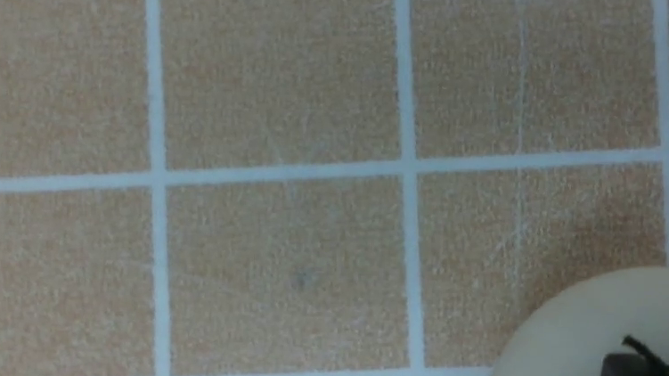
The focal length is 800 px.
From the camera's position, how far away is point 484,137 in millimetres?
145

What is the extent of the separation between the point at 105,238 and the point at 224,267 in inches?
0.91

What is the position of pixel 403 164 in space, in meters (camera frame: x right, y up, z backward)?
(0.013, 0.004, -0.147)

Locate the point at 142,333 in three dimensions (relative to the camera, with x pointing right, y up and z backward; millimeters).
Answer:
(-35, -27, -150)

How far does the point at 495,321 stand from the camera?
0.141m

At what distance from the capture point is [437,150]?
14.6cm

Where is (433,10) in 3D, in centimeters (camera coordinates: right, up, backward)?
(1.8, 3.3, -15.0)

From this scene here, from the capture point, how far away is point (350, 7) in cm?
15.2

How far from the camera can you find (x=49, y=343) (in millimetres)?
153

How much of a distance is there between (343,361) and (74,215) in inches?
2.25

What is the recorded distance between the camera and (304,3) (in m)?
0.153

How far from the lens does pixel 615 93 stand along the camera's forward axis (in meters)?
0.142

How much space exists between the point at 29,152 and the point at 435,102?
7.7cm

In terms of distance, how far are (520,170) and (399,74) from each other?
0.029m

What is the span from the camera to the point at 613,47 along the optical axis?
5.64 inches

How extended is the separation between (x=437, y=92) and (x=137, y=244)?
62 mm

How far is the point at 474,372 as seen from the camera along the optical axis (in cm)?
14.2

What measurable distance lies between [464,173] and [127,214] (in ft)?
0.206
